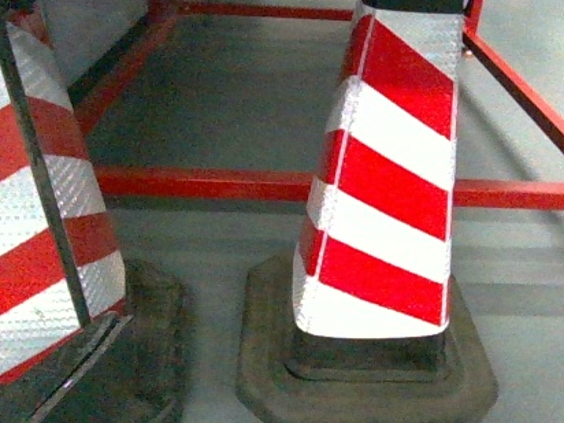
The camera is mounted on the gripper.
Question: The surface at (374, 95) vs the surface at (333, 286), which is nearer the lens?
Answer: the surface at (374, 95)

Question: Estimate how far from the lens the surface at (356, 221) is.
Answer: approximately 65.4 cm

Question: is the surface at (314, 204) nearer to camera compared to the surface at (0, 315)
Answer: no

